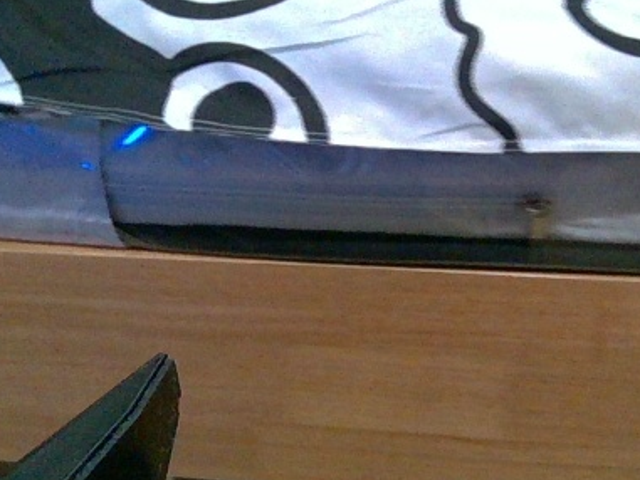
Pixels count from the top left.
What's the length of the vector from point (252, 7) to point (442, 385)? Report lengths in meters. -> Around 0.204 m, point to point.
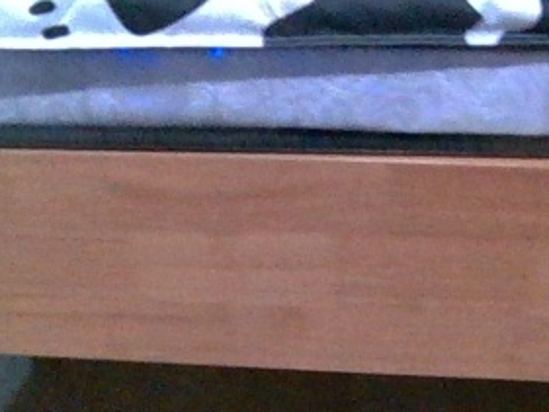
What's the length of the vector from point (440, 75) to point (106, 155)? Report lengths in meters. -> Around 0.204 m, point to point.
